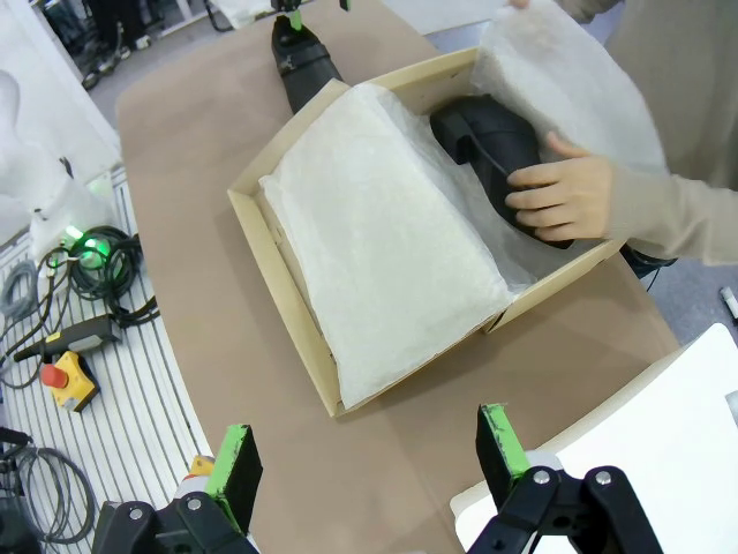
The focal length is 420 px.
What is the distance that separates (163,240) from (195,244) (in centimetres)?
7.0

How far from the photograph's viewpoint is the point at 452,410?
0.437 m

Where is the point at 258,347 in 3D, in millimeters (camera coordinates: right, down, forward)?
(-131, 73, 517)

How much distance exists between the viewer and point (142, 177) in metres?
0.689

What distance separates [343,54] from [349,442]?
0.642 meters

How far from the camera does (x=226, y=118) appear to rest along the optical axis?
2.260 feet

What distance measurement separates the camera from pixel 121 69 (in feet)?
6.718

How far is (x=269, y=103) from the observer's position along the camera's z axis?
67.5 cm

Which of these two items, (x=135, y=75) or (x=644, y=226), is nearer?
(x=644, y=226)

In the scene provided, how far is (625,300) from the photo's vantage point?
425mm

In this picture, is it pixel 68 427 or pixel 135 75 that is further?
pixel 135 75

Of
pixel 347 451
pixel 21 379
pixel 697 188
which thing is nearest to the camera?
pixel 697 188

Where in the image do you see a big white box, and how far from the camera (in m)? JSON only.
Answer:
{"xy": [645, 463], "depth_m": 0.296}

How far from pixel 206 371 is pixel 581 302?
47.2 centimetres

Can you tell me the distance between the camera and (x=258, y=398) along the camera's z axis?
0.494m

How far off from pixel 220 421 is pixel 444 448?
27.4cm

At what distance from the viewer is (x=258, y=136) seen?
650 mm

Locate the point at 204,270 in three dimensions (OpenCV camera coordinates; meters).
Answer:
(-0.227, -0.028, 0.577)
